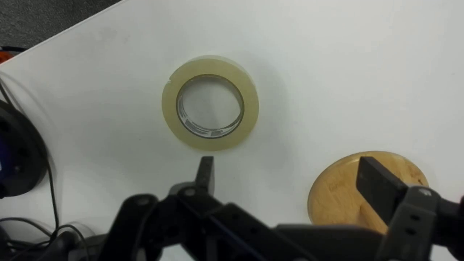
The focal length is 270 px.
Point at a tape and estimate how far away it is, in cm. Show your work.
Pixel: (251, 105)
Edge pixels: (168, 80), (254, 127)
Span in pixels = √((254 - 168)² + (127 - 80)²) = 98 px
Actual span ≈ 11.6 cm
Depth = focal length · actual span / span in pixels = 270 · 11.6 / 98 = 32.0 cm
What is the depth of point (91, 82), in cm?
33.3
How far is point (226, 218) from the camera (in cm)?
9.2
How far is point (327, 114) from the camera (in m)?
0.339
